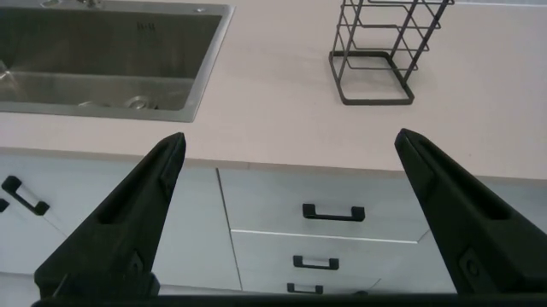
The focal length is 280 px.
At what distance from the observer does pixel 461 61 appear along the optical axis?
0.490 m

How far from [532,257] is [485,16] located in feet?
2.633

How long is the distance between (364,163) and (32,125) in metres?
0.436

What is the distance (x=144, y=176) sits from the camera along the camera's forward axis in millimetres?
97

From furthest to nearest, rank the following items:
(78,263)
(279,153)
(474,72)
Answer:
(474,72) > (279,153) > (78,263)

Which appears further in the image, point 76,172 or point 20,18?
point 20,18

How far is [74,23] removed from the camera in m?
0.660

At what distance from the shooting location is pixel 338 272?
0.680 metres

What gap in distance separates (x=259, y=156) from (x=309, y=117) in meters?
0.099

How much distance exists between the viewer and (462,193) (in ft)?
0.288

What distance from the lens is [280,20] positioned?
602mm

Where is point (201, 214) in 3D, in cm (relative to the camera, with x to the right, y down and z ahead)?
(-11.7, 9.4, 47.6)

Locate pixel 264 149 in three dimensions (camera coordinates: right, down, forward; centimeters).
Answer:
(-0.7, -1.2, 34.0)

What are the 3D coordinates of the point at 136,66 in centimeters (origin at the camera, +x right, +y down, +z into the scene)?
(-34.6, -24.1, 72.0)

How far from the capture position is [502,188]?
0.368 meters

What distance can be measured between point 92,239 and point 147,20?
0.712m

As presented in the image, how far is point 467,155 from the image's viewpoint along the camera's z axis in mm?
336

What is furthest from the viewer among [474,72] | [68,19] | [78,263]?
[68,19]

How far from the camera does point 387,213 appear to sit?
1.444 feet

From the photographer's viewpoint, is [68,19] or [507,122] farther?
[68,19]

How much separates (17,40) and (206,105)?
659 millimetres

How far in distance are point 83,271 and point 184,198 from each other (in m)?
0.382

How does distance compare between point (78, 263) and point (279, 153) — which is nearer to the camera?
point (78, 263)
